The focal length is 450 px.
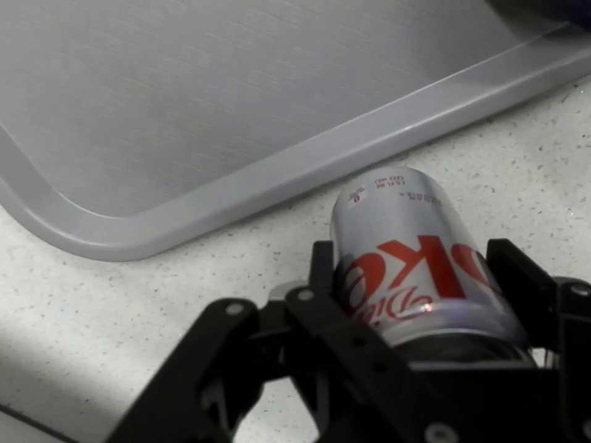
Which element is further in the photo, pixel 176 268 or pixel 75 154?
pixel 176 268

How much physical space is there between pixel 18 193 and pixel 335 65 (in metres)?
0.176

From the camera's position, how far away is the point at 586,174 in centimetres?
22.5

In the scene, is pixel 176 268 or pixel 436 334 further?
pixel 176 268

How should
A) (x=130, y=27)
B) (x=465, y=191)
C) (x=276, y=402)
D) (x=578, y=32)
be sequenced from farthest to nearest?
1. (x=276, y=402)
2. (x=465, y=191)
3. (x=130, y=27)
4. (x=578, y=32)

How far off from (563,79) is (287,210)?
148 millimetres

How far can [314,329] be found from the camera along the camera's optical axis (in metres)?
0.103

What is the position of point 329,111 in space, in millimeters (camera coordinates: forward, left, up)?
(219, -17, 54)

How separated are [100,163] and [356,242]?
157 mm

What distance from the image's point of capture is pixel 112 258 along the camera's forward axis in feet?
0.841

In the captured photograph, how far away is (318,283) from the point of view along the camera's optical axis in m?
0.135

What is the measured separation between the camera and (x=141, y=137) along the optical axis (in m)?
0.235

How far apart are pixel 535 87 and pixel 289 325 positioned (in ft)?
0.511

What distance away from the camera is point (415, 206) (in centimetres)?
16.0

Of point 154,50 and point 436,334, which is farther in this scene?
point 154,50

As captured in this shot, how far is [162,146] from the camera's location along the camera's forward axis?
236mm

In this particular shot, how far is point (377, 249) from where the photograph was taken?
5.71 inches

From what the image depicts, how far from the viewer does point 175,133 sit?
232 mm

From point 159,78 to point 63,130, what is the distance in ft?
0.196

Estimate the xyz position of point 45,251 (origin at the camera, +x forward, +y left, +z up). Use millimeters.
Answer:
(279, 148, -18)

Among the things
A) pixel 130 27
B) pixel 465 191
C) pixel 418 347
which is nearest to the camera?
pixel 418 347

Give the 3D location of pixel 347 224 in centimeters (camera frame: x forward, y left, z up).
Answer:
(17.0, -2.0, -0.1)

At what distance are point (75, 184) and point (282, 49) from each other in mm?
135
